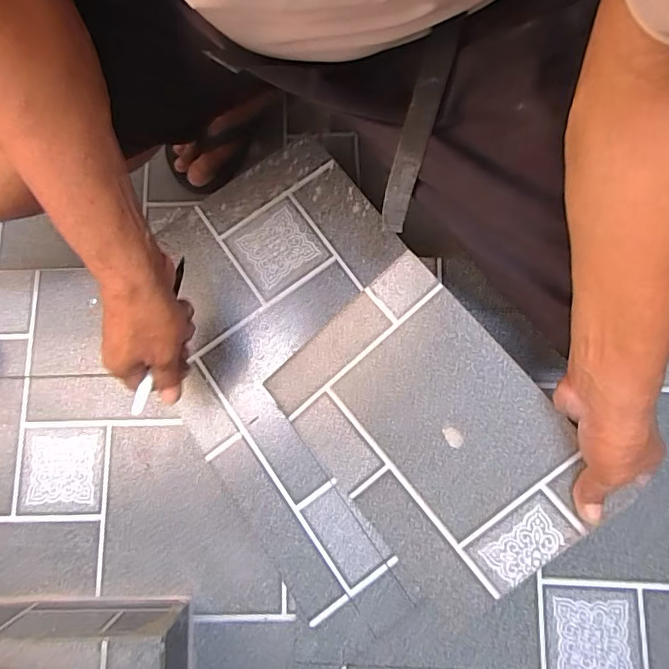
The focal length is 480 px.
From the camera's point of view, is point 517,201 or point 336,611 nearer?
point 517,201

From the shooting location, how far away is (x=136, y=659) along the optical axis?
44.2cm

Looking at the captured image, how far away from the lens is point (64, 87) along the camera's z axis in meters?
0.299

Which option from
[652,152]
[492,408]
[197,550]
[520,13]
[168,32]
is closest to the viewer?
[652,152]

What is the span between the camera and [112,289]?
357 millimetres

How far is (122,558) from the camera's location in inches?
21.02

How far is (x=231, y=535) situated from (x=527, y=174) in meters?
0.463

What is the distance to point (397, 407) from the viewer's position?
49.8cm

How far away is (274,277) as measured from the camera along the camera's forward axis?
1.826 ft

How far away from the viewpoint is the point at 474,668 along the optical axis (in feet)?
1.686

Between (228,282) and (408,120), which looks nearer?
(408,120)

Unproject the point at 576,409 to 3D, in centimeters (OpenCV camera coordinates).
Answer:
(20.3, 6.1, 41.4)

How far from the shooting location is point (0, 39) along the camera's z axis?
267 millimetres

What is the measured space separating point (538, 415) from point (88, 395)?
48.5cm

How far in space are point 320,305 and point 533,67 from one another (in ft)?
1.009

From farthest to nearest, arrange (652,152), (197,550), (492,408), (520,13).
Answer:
(197,550), (492,408), (520,13), (652,152)

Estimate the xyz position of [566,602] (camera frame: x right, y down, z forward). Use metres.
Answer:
(0.238, 0.272, 0.522)

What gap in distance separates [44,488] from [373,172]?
0.565 m

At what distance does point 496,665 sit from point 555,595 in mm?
92

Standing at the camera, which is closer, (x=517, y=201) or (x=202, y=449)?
(x=517, y=201)

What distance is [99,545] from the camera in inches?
21.09

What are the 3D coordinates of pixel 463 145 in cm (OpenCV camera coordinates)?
(10.7, -16.0, 39.5)

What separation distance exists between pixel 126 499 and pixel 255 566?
16.0cm
